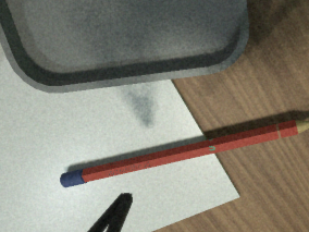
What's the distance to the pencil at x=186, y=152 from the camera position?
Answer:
6.9 inches
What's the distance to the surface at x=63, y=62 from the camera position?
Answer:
7.0 inches
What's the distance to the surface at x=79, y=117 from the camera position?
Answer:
7.5 inches
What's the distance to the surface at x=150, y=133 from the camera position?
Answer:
7.3 inches
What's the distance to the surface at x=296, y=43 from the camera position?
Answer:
5.8 inches
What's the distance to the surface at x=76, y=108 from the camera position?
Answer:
7.5 inches
